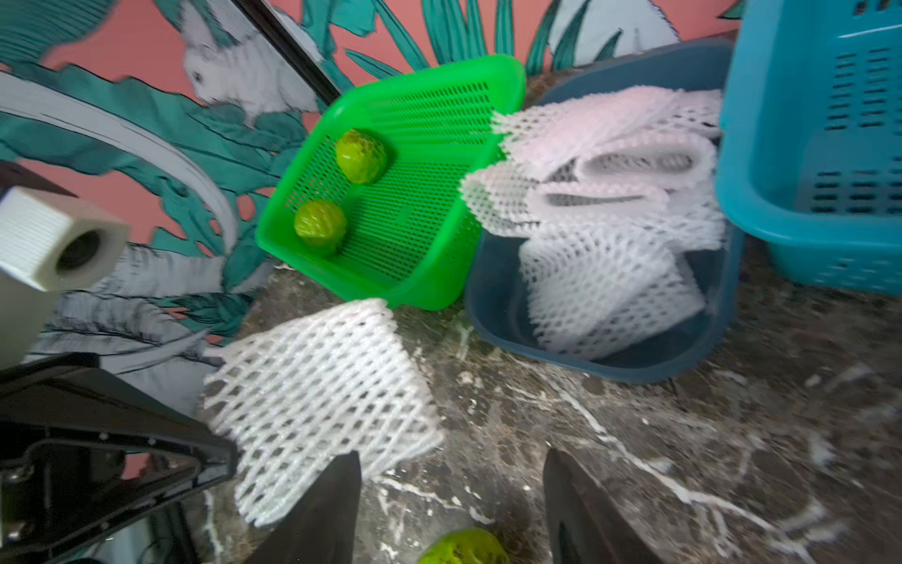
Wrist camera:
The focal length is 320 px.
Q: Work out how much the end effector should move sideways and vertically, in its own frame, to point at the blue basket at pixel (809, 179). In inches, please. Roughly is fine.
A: 10 in to the right, then 2 in up
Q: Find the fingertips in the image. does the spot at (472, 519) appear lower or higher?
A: Lower
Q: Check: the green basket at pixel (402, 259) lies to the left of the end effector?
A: Yes
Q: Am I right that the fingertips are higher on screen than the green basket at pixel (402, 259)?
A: No
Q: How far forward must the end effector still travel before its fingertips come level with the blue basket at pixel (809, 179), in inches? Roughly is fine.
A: ~6 in
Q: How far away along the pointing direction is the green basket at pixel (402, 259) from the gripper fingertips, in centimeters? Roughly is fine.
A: ~32 cm
